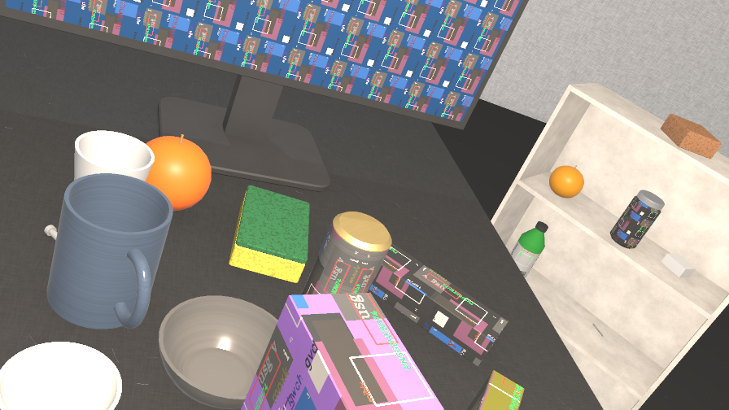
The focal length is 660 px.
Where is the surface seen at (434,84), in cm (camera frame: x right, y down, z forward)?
(9.6, -16.5, 89.4)

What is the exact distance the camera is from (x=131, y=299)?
20.83 inches

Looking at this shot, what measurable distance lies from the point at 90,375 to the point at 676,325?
149.0 cm

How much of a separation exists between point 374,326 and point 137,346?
0.233 metres

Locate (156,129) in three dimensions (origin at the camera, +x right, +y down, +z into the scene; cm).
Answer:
(-26.2, -9.5, 82.6)

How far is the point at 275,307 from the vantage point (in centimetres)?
63.2

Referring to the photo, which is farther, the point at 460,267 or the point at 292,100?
the point at 292,100

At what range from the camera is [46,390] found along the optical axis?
46.2cm

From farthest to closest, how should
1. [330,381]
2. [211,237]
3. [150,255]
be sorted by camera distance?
1. [211,237]
2. [150,255]
3. [330,381]

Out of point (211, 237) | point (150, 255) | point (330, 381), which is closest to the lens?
point (330, 381)

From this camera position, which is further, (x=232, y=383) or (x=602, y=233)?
(x=602, y=233)

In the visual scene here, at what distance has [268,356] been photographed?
0.414 meters

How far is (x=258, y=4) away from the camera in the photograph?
767 millimetres

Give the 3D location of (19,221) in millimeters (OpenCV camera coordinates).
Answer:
(-314, 15, 598)

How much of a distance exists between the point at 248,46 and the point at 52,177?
0.272m

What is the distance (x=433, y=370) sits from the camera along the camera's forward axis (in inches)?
25.27

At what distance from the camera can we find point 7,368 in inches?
17.62

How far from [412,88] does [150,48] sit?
1.115 feet

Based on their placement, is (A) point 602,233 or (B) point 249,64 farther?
(A) point 602,233

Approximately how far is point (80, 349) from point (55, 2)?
41.3 centimetres

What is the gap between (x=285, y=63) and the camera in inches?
32.21

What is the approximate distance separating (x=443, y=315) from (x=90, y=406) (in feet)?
1.140

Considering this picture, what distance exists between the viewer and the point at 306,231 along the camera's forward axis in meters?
0.701
